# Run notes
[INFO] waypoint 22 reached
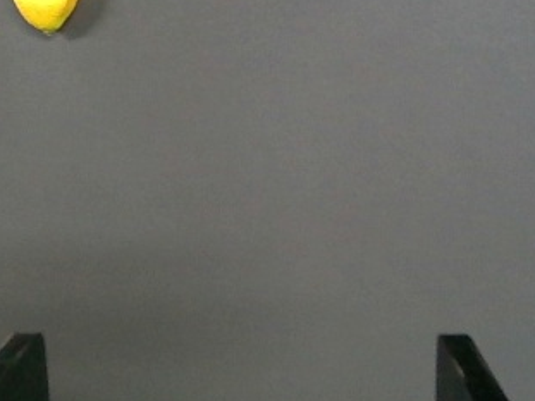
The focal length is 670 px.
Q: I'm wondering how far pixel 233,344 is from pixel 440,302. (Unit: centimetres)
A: around 20.2 centimeters
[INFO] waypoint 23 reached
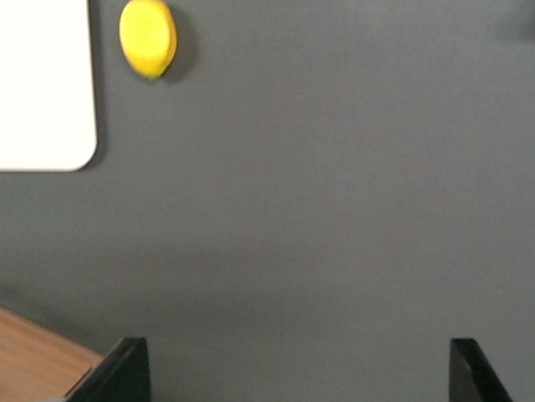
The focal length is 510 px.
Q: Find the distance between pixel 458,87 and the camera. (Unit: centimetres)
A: around 56.3 centimeters
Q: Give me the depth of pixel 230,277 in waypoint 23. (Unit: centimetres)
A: around 63.6 centimeters
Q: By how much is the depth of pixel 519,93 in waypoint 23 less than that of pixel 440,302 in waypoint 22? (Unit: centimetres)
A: 8.6 centimeters
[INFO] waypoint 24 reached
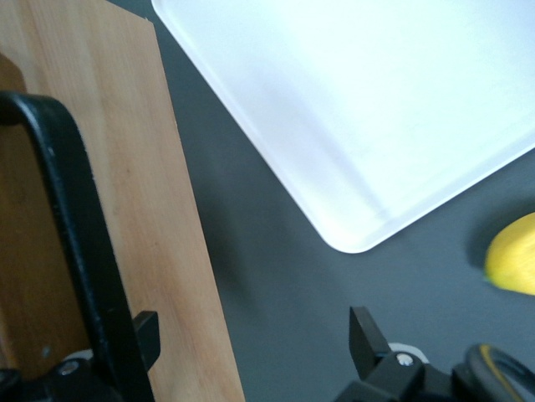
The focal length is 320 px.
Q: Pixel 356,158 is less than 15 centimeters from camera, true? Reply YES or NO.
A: NO
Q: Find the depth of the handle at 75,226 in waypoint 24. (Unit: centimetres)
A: around 9.1 centimeters
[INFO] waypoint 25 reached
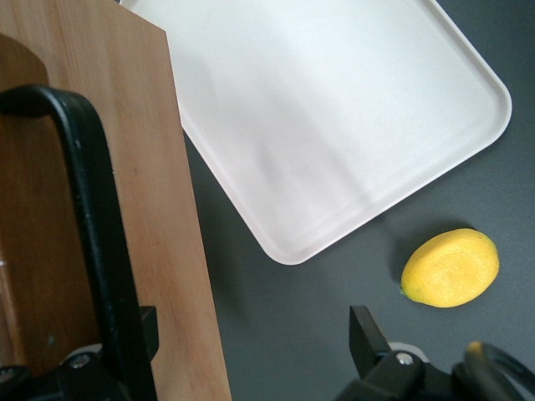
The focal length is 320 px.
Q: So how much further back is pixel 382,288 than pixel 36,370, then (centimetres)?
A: around 22.1 centimeters
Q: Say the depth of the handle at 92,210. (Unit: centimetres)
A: around 9.9 centimeters
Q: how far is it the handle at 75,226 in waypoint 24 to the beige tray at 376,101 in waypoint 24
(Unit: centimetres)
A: around 28.1 centimeters
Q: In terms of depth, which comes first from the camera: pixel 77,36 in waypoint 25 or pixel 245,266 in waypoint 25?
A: pixel 77,36 in waypoint 25
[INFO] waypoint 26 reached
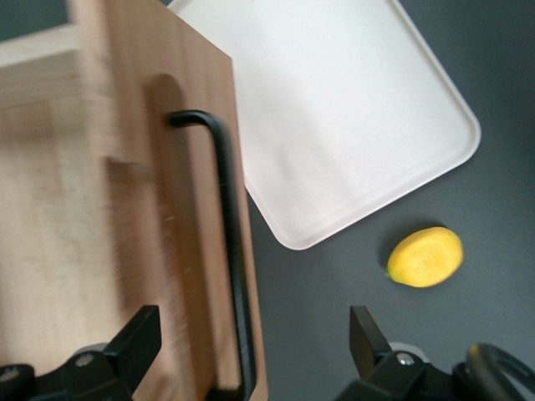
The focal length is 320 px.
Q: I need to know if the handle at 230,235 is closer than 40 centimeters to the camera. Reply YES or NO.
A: YES
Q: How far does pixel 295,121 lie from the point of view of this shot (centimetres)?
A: around 41.8 centimeters
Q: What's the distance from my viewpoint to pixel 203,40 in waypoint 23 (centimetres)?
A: around 58.5 centimeters
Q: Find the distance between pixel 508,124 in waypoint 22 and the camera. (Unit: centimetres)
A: around 60.6 centimeters
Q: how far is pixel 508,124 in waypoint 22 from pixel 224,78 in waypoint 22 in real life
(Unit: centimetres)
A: around 26.5 centimeters
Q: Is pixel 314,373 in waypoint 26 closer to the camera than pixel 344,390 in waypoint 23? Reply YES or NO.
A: YES
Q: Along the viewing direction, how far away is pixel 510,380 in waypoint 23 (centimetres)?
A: around 62.5 centimeters
